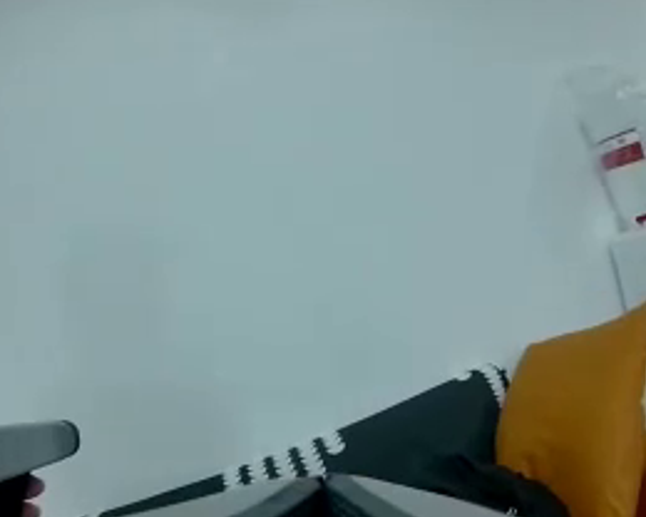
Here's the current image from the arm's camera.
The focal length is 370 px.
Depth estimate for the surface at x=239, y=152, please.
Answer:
103.0 centimeters
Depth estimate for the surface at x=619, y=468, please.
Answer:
56.4 centimeters
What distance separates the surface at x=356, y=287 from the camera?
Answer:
103.8 centimeters
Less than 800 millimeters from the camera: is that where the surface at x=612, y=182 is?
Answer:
nope
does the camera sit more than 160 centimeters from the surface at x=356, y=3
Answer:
nope
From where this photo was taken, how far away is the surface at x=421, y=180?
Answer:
112.5 centimeters
